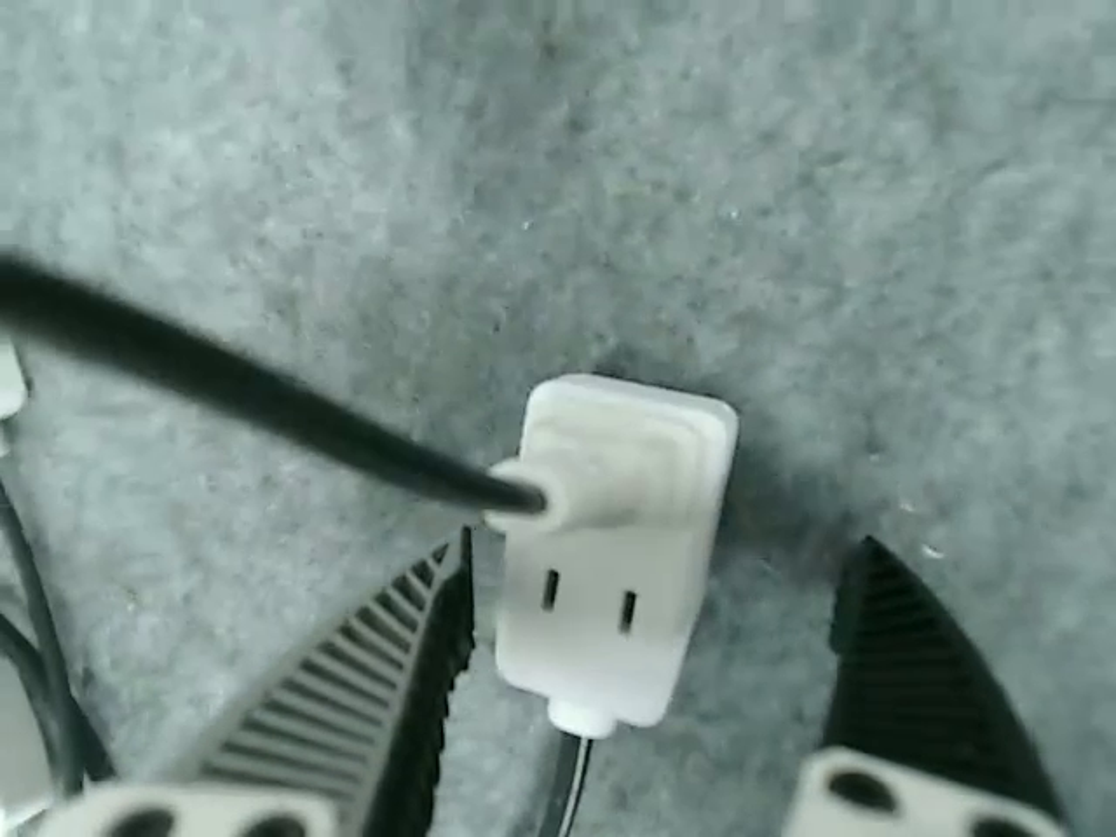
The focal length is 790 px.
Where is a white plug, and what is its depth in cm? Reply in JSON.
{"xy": [630, 461], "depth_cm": 10.5}
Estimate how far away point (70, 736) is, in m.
0.157
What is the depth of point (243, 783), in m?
0.075
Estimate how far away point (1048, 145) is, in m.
0.103
